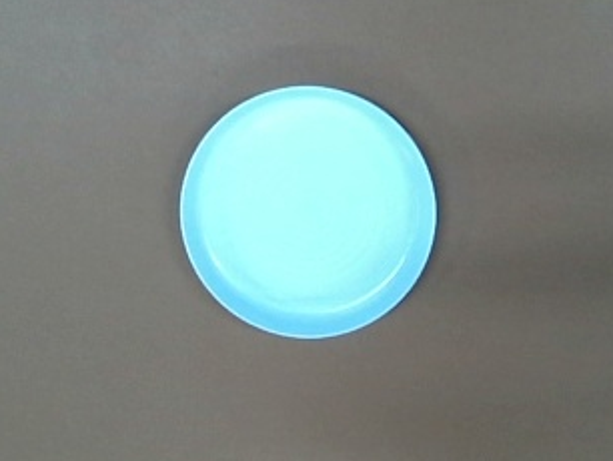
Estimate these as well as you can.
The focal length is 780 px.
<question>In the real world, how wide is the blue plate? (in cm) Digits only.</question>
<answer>19</answer>
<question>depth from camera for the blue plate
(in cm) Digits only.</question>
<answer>58</answer>
